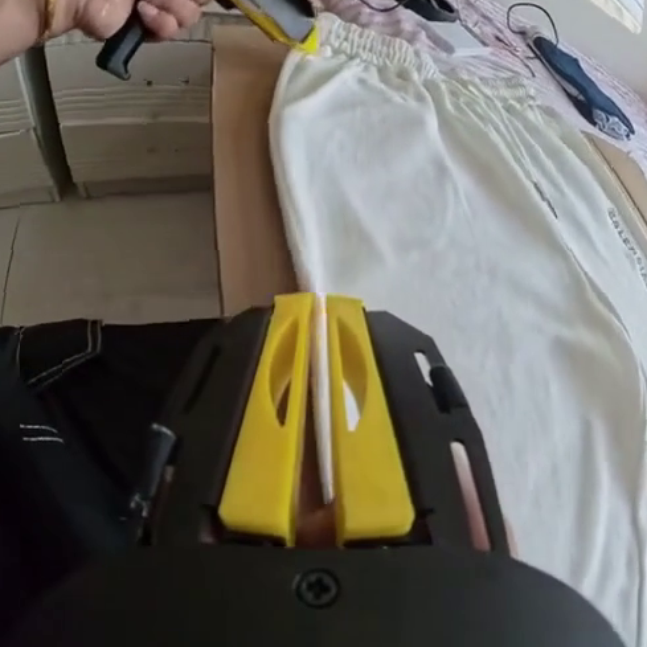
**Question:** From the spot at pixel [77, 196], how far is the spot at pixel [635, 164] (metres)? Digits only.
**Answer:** 1.614

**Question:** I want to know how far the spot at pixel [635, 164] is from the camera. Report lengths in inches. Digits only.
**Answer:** 29.9

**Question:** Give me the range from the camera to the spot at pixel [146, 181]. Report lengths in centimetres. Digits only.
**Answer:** 92.8

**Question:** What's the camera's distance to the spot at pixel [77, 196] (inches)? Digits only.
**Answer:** 35.9

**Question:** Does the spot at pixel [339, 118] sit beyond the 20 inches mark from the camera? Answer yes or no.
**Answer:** no

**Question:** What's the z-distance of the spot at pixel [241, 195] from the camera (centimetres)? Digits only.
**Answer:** 28.9

